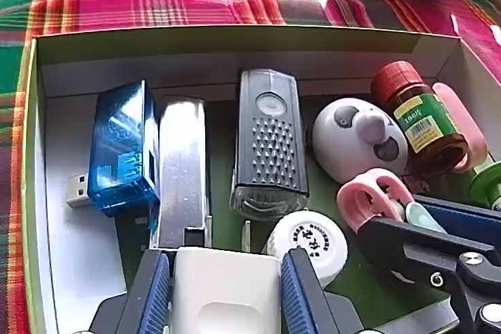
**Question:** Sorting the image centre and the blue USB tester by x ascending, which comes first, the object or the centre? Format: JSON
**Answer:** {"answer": "the object"}

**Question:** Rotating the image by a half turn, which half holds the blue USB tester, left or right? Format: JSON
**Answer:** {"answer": "right"}

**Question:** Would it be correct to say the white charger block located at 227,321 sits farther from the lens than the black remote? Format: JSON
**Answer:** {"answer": "no"}

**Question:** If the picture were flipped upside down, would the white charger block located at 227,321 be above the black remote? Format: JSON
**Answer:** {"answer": "yes"}

